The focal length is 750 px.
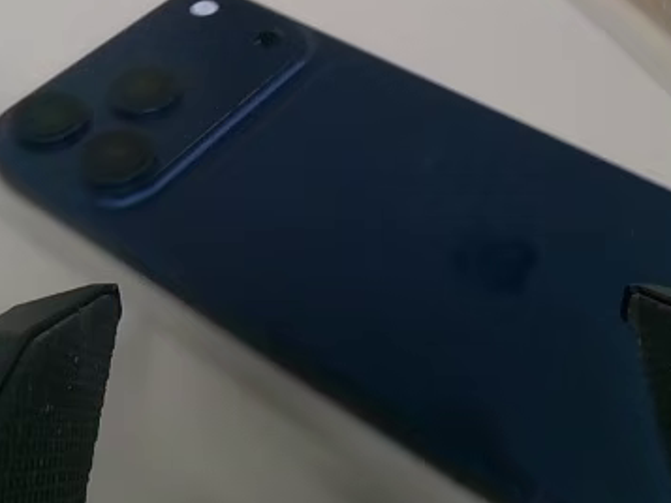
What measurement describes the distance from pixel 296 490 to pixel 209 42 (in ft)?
0.377

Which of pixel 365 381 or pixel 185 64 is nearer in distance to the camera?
pixel 365 381

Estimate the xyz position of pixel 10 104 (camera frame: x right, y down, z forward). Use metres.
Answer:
(-0.082, -0.037, 0.182)

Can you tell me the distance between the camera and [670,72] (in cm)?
20.3

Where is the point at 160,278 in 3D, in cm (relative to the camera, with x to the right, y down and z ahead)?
(-3.4, 0.5, 14.3)

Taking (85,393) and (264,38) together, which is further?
(264,38)

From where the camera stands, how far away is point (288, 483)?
122 mm

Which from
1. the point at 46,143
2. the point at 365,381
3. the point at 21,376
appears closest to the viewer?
the point at 21,376

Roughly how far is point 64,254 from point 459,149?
88 millimetres

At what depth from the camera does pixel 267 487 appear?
12.1 cm

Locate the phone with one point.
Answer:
(418, 259)

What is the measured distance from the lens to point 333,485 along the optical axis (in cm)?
12.2

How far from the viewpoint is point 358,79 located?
7.04 inches

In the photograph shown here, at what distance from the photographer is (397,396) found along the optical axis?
12.4 cm

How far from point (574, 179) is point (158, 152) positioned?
90 mm

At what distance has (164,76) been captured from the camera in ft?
0.570

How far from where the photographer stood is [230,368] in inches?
5.32

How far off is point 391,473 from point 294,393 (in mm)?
22
